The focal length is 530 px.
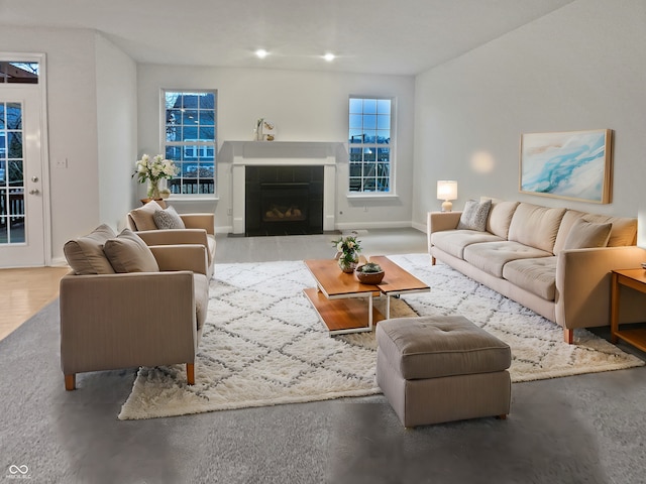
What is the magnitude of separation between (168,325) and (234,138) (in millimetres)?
6229

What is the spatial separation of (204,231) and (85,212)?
2065mm

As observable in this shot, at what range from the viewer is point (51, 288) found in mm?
5129

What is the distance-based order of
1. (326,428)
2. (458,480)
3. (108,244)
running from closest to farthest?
(458,480)
(326,428)
(108,244)

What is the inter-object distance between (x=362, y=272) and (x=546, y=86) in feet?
10.2

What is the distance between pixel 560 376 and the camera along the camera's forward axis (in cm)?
315

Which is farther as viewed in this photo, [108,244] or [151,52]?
[151,52]

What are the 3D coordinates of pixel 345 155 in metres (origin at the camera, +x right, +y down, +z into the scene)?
(0.40, -1.51, 9.19)

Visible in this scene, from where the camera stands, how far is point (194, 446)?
2.37 meters

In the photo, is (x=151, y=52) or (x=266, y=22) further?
(x=151, y=52)

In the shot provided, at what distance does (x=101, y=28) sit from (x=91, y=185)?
5.81 ft

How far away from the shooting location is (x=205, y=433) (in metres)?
2.48

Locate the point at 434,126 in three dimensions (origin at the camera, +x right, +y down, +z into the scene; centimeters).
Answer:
(179, -186, 845)

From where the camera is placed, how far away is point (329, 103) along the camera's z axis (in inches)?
352

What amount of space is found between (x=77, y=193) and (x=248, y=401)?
4.35 meters

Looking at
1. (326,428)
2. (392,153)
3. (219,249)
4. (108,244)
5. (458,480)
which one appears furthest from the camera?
(392,153)

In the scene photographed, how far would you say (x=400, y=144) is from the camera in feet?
30.7

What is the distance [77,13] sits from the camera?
5.30m

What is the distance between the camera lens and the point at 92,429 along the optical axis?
251 cm

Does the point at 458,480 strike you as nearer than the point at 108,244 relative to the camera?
Yes

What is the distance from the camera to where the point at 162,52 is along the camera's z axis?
7395 mm

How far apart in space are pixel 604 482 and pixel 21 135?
6298 mm

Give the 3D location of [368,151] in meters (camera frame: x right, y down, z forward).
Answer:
(0.82, -1.62, 9.41)
